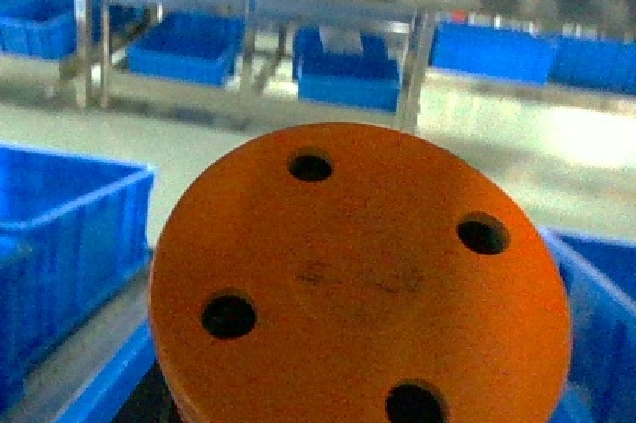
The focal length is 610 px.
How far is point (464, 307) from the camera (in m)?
0.066
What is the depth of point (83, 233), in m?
0.767
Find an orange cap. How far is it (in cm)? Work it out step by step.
Pixel: (361, 328)
Edge pixels: (178, 412), (533, 227)
Size in pixels = sqrt((533 - 178)**2 + (412 - 227)**2) = 400 px
Real size ~ 4.6 cm
Distance from the camera = focal length * real size / size in pixels = 610 * 4.6 / 400 = 7.0 cm
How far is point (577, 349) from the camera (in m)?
0.700
